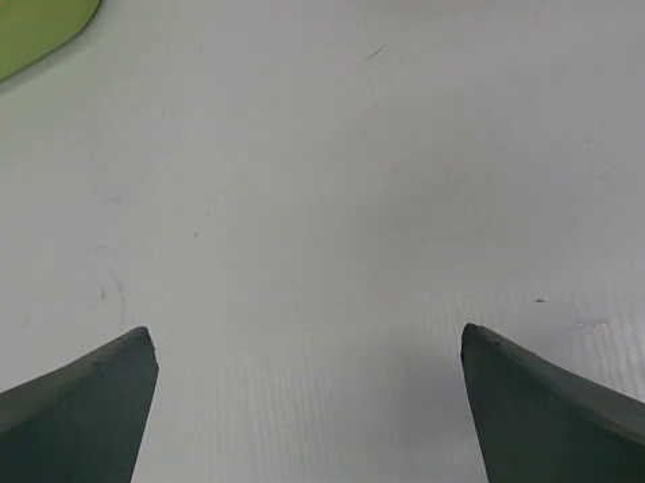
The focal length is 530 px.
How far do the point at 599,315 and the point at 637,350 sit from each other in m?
0.02

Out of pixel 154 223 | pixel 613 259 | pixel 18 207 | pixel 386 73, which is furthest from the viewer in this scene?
pixel 18 207

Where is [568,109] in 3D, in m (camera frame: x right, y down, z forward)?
(0.124, -0.066, 0.270)

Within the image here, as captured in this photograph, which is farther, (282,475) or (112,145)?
(112,145)

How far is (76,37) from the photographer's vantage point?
1.439 ft

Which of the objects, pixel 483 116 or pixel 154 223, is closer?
pixel 483 116

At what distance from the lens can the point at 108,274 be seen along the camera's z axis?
1.203ft

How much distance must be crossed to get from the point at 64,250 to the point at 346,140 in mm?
230

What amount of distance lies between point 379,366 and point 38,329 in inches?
10.39

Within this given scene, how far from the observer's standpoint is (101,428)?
108mm

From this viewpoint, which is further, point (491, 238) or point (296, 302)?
point (296, 302)

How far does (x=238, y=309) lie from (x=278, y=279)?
0.105 feet

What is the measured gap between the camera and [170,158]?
36.8 cm

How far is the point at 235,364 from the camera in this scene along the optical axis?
0.31m

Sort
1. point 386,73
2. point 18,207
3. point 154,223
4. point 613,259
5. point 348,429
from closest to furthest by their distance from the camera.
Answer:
point 613,259 → point 348,429 → point 386,73 → point 154,223 → point 18,207

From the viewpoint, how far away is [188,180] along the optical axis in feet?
1.17

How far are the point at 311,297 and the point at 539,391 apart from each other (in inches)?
8.25

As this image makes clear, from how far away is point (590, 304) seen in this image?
9.66 inches

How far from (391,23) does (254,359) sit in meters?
0.22

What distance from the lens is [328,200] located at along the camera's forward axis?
312 mm

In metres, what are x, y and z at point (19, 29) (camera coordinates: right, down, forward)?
(-0.227, -0.159, 0.399)

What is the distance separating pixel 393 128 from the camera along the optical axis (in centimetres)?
30.6

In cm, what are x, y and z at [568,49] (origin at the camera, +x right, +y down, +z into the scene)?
(12.6, -9.8, 27.7)
